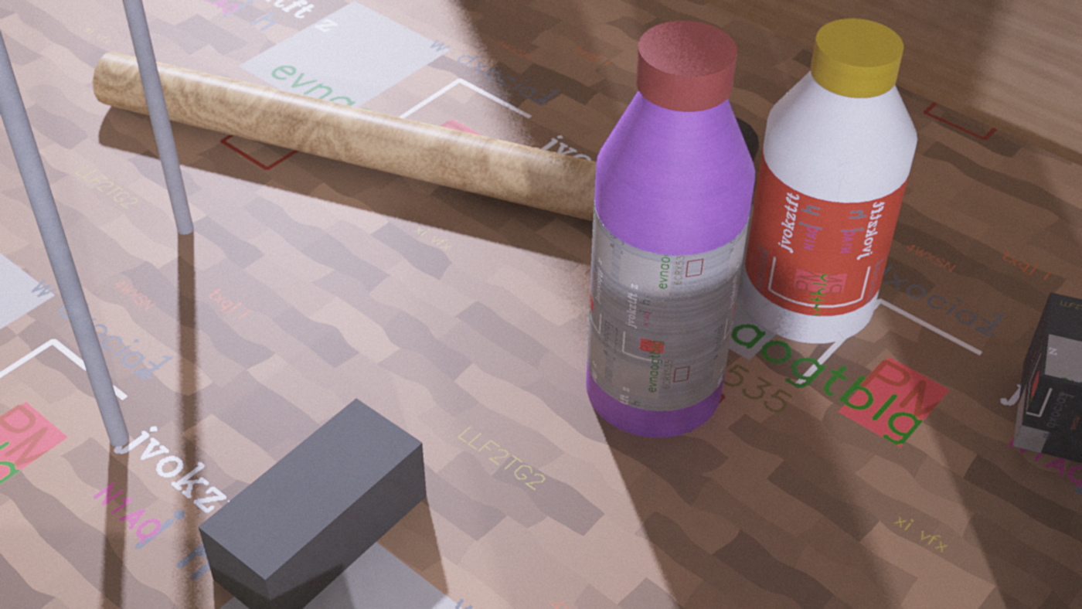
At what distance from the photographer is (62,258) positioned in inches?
16.90

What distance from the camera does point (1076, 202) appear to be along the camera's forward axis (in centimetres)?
59.8

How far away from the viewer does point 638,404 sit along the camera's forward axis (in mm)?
488

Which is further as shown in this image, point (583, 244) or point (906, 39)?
point (906, 39)

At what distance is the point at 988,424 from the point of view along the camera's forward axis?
50.5 centimetres

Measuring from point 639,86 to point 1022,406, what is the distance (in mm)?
199

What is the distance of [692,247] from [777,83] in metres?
0.25

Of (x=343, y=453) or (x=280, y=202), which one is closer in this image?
(x=343, y=453)

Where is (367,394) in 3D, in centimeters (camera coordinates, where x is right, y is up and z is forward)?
(-6.6, -3.4, 51.3)

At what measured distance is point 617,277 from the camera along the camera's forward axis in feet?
1.48

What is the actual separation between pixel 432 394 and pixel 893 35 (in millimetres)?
213

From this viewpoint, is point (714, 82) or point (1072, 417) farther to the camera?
point (1072, 417)

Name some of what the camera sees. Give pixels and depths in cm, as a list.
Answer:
- block [315, 510]: 43.8 cm

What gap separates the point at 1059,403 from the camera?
1.561 ft

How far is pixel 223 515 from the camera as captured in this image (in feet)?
1.43

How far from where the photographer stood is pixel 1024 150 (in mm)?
624

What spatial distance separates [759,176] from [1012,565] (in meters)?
0.17

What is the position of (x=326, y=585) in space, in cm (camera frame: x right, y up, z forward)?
(-7.2, -9.4, 45.1)
